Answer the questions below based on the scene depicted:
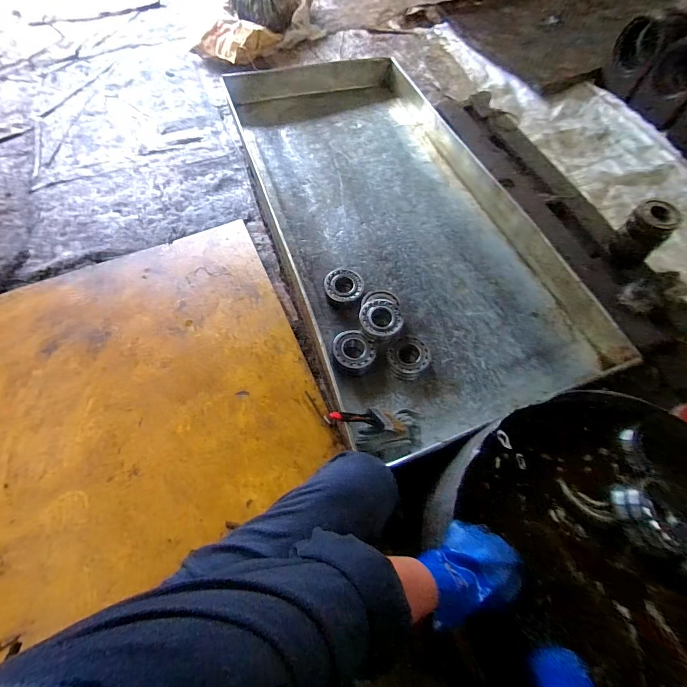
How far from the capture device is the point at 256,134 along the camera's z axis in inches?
49.37

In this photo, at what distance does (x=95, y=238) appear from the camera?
1244mm

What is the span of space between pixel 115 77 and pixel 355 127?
1209 millimetres

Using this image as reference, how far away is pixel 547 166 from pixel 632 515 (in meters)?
1.129

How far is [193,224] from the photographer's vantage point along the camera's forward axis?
1283 mm

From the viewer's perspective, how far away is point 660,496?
0.611 m

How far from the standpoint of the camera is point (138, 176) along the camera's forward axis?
4.451 feet

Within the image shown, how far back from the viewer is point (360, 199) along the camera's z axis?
117.1cm

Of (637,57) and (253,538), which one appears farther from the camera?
(637,57)

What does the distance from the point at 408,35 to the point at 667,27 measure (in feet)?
3.696

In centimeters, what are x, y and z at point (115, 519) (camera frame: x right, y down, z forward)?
(-56.3, 43.5, 85.5)

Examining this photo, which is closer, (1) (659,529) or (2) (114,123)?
(1) (659,529)

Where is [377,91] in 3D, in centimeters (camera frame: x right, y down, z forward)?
(13.7, -102.3, 140.5)

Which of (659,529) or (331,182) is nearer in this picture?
(659,529)

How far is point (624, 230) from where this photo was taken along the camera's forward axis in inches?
38.61

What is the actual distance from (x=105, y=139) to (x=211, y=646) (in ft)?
6.145

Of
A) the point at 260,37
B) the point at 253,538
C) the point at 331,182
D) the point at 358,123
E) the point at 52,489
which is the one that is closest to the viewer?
the point at 253,538

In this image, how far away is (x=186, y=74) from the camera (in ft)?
5.385

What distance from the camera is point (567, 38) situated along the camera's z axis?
187.7cm

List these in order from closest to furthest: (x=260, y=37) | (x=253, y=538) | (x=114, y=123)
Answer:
(x=253, y=538) < (x=114, y=123) < (x=260, y=37)

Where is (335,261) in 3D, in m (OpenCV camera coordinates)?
(-0.025, -0.249, 1.052)

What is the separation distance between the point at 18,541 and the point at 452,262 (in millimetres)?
1341

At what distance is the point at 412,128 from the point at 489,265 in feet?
2.263
